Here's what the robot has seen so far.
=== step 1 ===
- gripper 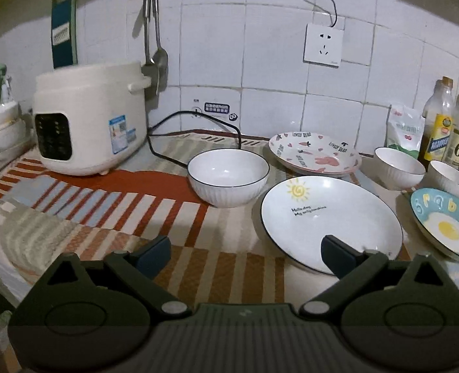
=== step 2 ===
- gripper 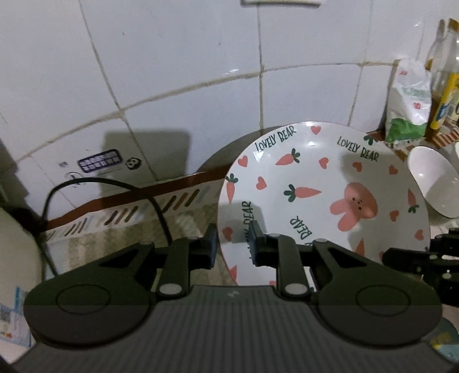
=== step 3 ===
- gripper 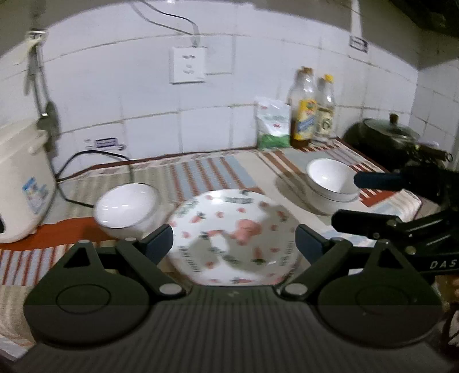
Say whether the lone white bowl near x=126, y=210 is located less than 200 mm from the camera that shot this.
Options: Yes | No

No

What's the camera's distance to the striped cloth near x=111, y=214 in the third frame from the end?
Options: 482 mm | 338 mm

338 mm

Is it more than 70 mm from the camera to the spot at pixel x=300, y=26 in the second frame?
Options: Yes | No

Yes

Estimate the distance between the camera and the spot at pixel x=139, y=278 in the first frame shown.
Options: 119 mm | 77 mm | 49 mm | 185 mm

77 mm

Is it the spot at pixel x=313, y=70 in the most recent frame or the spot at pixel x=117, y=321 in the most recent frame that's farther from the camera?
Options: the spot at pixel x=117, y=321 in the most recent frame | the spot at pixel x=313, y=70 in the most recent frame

the spot at pixel x=313, y=70 in the most recent frame

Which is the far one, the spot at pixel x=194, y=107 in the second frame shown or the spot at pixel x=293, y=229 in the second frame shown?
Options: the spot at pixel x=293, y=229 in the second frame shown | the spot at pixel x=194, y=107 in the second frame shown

the spot at pixel x=194, y=107 in the second frame shown

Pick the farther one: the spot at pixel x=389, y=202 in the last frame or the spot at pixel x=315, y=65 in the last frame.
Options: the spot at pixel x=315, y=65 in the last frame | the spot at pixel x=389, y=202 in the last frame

the spot at pixel x=315, y=65 in the last frame

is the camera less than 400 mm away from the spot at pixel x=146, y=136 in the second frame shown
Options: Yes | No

Yes

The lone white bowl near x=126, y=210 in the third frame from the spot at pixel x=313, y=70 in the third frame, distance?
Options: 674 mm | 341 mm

674 mm

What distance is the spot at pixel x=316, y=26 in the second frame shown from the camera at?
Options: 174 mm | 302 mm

174 mm

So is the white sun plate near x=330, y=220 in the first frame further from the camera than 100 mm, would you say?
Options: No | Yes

Yes

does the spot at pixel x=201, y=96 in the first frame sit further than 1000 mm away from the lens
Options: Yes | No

No

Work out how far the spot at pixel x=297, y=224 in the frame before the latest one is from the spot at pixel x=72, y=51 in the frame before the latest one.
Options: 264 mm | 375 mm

264 mm

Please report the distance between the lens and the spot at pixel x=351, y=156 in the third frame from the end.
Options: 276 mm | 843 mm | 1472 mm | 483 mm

483 mm

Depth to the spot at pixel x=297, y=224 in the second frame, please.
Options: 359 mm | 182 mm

182 mm

